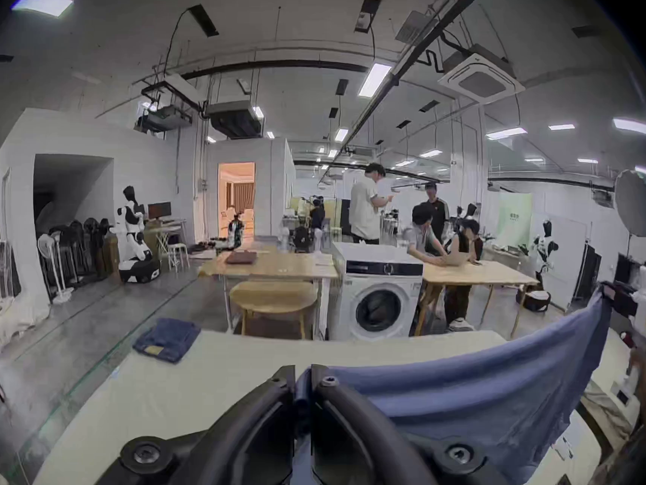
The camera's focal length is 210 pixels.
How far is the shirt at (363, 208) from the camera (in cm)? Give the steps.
Real size ≈ 30.9 cm
Edges: (349, 208), (377, 208)
Size in pixels = 377 - 349 = 28 px
Depth = focal length · real size / size in pixels = 210 · 30.9 / 28 = 231.8 cm
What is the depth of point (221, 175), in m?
5.73
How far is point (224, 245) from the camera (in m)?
3.34
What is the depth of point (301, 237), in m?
2.69
